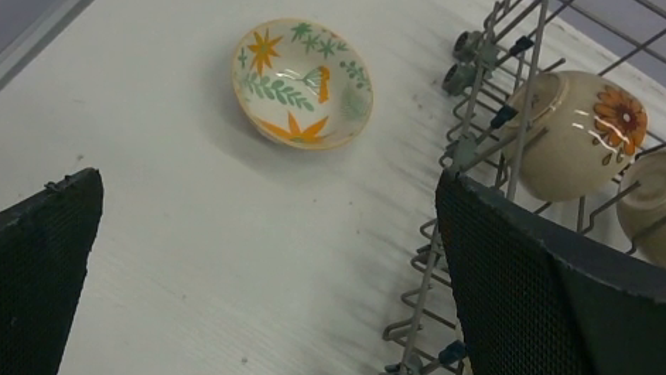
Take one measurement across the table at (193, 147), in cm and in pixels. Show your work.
Actual size ≈ 35.5 cm
Edges: (64, 31), (387, 321)
Size in the image = sqrt((387 - 64)^2 + (321 - 31)^2) = 434 px
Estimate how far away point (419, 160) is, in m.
0.514
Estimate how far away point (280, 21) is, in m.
0.467
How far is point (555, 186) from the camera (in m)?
0.437
